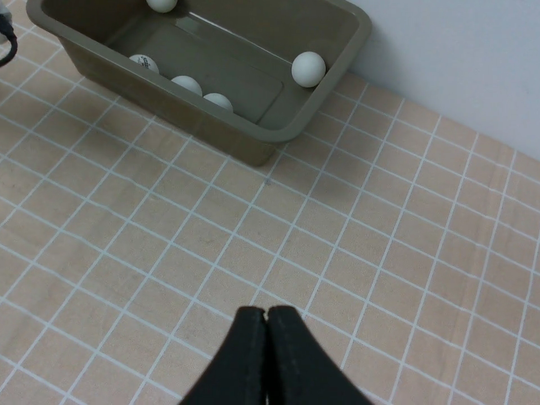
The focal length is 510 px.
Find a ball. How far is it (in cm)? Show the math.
Position in the image: (309, 65)
Opposite edges: (297, 83), (318, 55)
Apparent span = √((318 − 297)² + (83 − 55)²) = 35 px
True span ≈ 3.9 cm
Distance = focal length × true span ÷ apparent span = 510 × 3.9 ÷ 35 = 56.8 cm
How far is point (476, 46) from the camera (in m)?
0.54
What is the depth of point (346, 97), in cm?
61.6
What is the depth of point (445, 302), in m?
0.49
